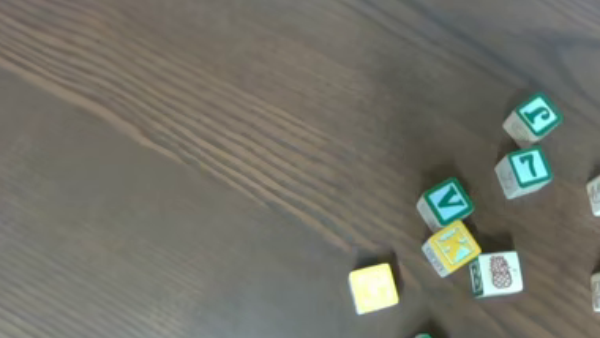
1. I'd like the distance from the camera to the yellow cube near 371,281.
0.373 m
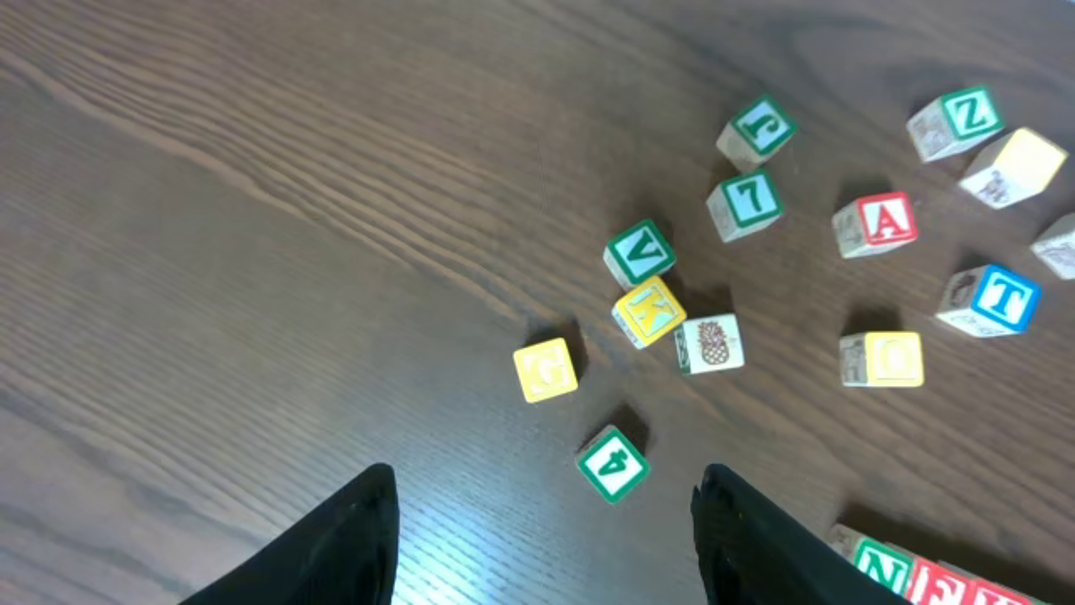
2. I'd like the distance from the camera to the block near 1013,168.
0.312 m
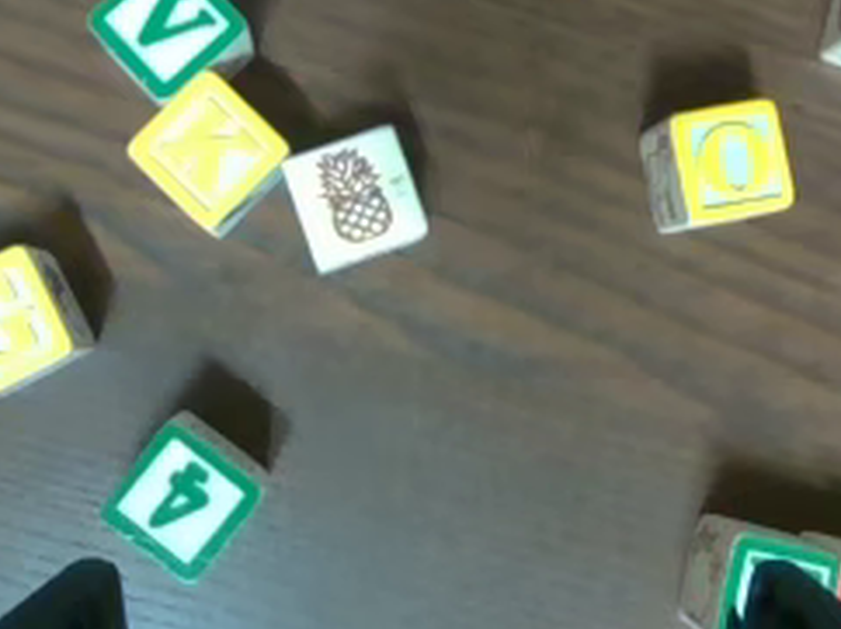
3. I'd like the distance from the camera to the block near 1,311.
0.278 m
